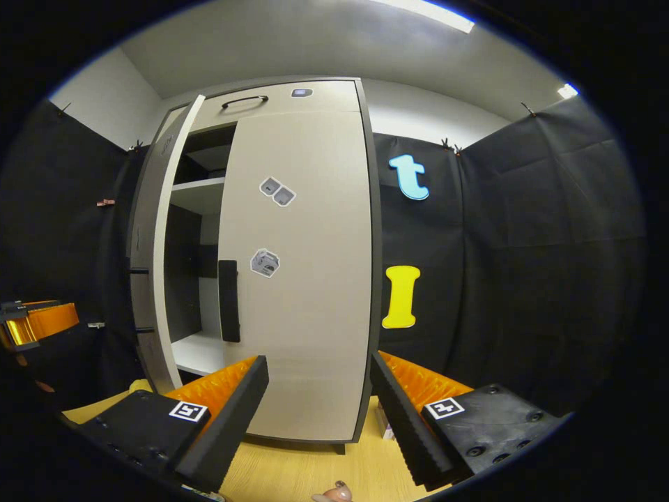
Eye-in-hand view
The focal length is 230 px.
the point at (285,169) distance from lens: 31.8 centimeters
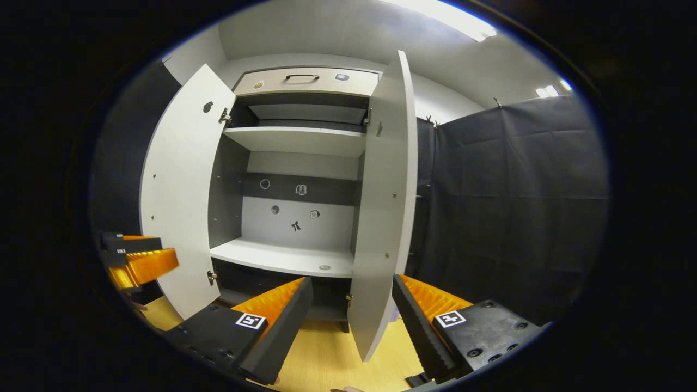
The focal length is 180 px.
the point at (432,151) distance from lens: 115.0 centimeters
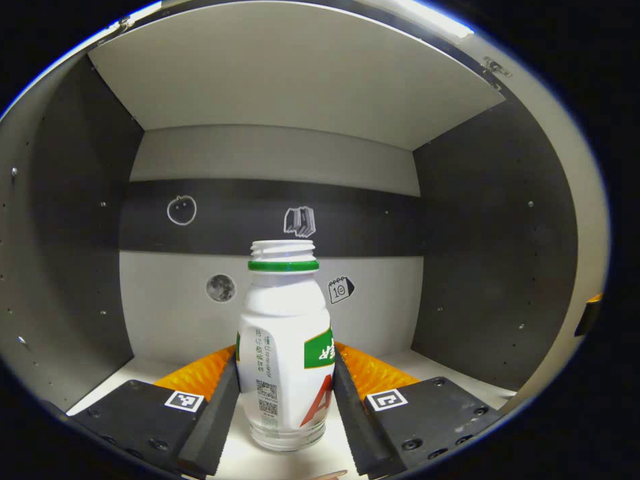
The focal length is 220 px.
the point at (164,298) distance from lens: 23.5 centimeters
